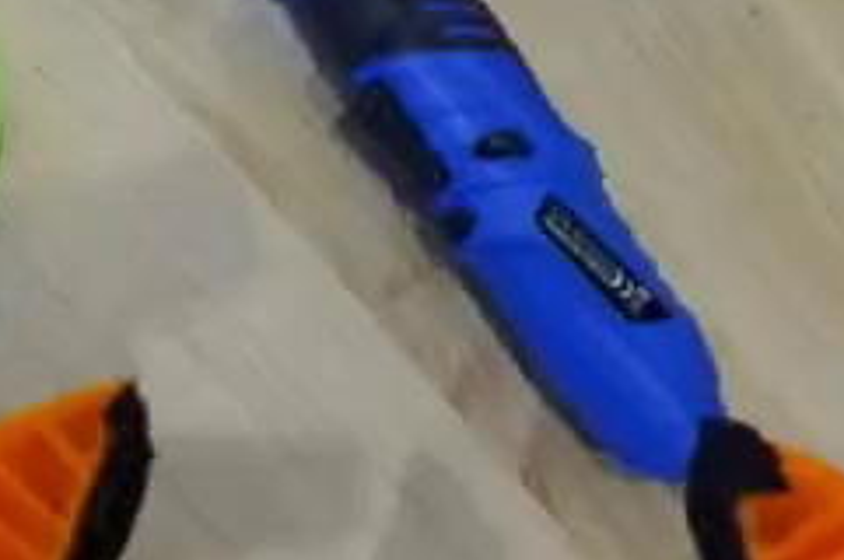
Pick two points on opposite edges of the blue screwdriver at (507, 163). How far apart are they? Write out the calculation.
Physical size: about 4.9 cm
Endpoints: (420, 229), (561, 124)
Apparent size = sqrt((561 - 420)^2 + (229 - 124)^2) = 176 px
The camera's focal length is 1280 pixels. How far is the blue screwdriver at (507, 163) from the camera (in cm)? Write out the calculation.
Distance = focal length * physical size / apparent size = 1280 * 4.9 / 176 = 35.6 cm
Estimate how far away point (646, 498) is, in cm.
41.1
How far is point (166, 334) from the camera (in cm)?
35.0
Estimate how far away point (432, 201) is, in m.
0.36
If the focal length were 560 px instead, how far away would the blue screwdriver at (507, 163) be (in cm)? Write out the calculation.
Distance = focal length * physical size / apparent size = 560 * 4.9 / 176 = 15.6 cm
